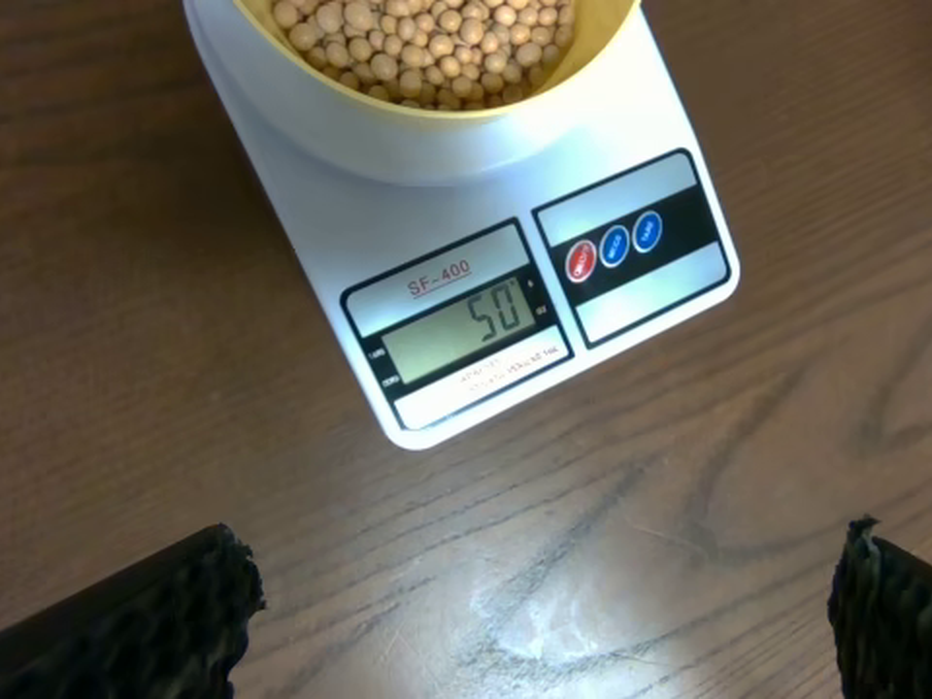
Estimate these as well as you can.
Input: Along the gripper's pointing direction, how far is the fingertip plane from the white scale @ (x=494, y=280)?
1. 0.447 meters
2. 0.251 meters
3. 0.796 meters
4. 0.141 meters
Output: 4
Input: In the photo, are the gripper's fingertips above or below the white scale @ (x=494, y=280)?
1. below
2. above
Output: 1
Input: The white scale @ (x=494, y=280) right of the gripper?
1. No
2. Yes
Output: 1
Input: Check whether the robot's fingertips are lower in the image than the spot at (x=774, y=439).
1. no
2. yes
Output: 2
